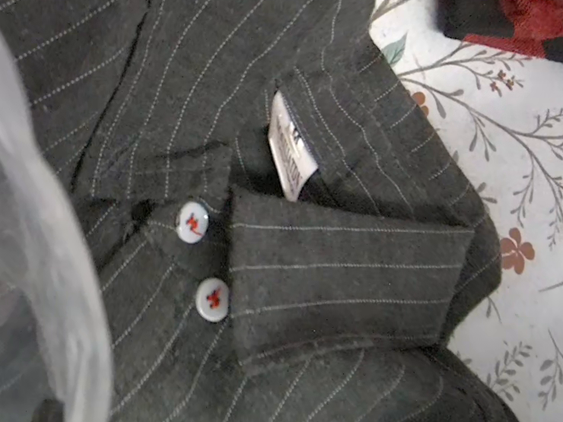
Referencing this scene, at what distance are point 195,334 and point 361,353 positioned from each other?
5.9 cm

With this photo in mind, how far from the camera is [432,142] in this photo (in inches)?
9.13

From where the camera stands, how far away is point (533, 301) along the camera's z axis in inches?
11.35

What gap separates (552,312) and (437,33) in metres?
0.13

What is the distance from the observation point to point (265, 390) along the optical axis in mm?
186

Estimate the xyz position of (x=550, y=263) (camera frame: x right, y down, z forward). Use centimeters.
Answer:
(10.9, 1.9, 29.2)

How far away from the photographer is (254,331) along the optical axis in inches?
7.15

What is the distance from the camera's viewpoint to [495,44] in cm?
25.7

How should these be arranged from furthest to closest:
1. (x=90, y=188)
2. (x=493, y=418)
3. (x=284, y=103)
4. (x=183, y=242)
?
(x=493, y=418), (x=284, y=103), (x=183, y=242), (x=90, y=188)

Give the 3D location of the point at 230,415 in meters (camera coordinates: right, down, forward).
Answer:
(-0.018, 0.062, 0.181)

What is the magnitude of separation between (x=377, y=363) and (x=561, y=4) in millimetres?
163

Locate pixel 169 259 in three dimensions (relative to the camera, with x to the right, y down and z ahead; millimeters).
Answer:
(-37, 16, 174)

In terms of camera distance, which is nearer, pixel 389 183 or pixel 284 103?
pixel 284 103

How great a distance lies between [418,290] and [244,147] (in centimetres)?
8.0

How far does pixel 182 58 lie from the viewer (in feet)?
0.55

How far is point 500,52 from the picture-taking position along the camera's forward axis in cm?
26.7

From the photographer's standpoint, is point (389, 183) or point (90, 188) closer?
point (90, 188)

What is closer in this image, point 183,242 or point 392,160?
point 183,242

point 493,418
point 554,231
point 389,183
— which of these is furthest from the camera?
point 554,231

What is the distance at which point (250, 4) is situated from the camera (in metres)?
0.17

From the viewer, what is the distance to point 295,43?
0.19 metres

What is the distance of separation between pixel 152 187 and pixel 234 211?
1.08 inches

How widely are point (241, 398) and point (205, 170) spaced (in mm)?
71
